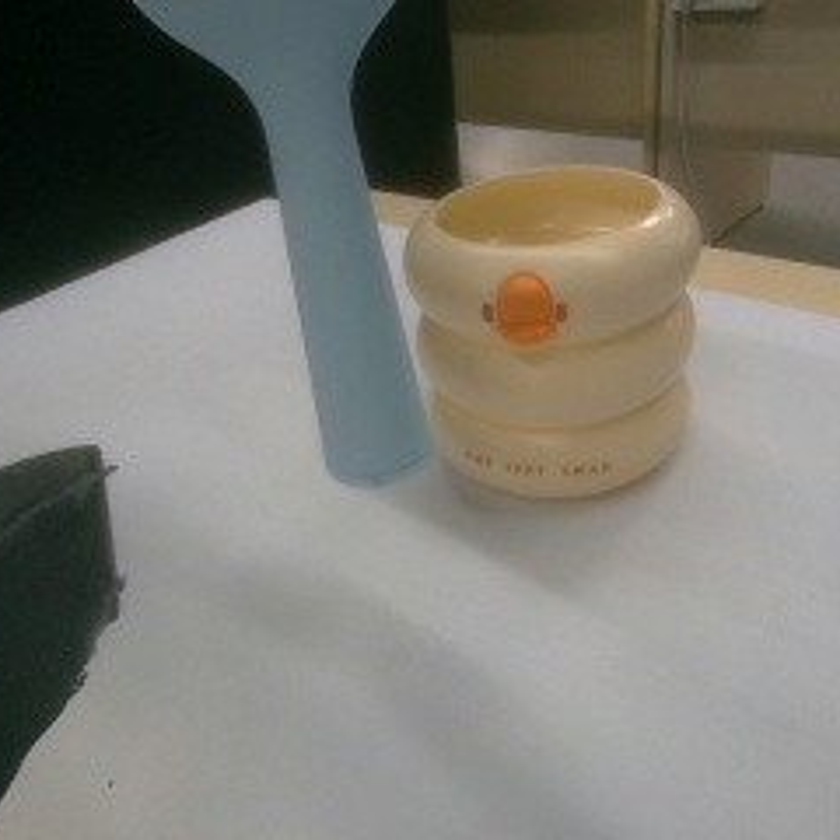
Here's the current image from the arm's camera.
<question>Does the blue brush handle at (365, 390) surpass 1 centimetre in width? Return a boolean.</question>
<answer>true</answer>
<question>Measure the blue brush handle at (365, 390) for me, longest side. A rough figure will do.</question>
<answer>10 centimetres</answer>
